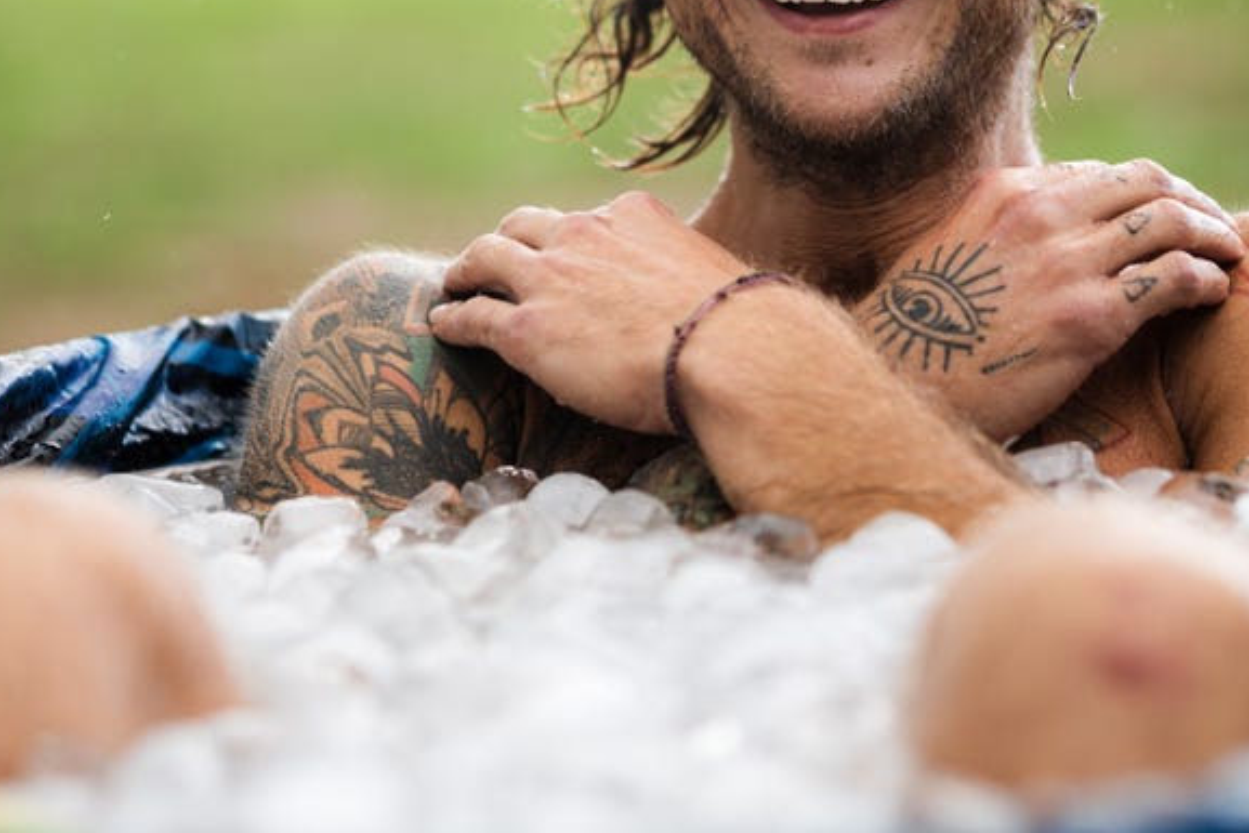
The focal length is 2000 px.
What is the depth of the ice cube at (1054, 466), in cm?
228.1
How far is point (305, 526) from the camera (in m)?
2.299
